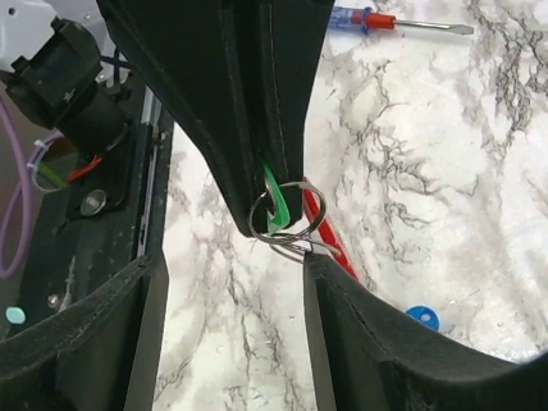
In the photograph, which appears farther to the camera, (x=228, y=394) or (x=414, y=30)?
(x=414, y=30)

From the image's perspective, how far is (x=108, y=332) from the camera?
0.297 ft

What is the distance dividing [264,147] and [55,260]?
405 mm

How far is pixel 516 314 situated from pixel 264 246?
0.593 feet

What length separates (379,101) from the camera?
42.9 centimetres

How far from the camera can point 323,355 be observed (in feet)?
0.367

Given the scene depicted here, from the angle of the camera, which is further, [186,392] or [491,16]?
[491,16]

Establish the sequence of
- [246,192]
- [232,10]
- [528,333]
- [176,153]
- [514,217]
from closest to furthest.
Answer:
[232,10], [246,192], [528,333], [514,217], [176,153]

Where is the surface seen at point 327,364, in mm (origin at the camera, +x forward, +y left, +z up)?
(105, -11, -33)

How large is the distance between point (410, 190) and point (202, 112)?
286 mm

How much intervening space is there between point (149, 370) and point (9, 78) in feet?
1.271

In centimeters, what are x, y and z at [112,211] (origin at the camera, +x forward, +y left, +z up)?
(48.0, 15.7, -0.6)

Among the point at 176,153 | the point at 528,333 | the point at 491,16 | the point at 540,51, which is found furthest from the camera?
the point at 176,153

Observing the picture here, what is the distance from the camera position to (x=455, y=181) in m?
0.363

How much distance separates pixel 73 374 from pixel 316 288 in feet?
0.203

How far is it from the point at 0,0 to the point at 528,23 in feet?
1.378

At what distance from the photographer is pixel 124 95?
56.3 centimetres

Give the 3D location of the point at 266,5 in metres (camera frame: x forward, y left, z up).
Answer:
(0.098, 0.001, 0.039)

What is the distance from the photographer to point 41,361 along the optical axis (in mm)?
70

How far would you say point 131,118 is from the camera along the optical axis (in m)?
0.536

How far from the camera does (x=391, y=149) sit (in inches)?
15.70

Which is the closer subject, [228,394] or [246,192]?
[246,192]

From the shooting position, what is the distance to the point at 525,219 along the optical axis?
0.330 meters
